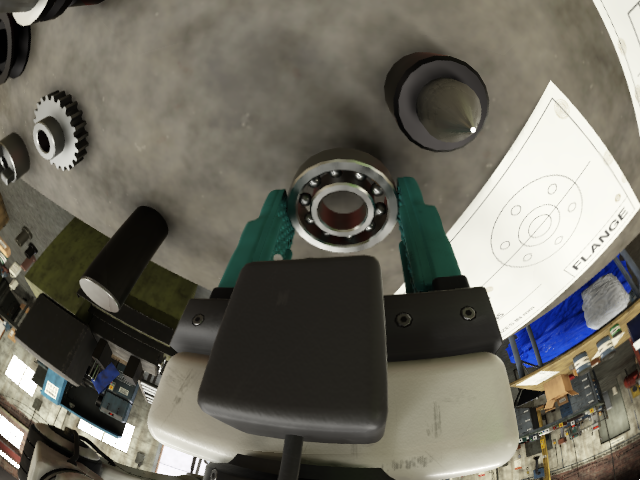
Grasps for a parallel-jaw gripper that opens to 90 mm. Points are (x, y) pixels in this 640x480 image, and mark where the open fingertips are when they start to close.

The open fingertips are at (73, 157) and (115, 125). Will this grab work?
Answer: No

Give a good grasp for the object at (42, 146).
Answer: [[47, 86], [79, 171]]

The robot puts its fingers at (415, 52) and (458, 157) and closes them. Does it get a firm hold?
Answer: Yes

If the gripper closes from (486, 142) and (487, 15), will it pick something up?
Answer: No

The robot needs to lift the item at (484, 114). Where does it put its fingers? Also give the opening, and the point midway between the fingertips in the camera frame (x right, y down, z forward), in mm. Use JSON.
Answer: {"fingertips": [[414, 148], [476, 65]], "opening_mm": 50, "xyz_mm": [55, -58, 101]}

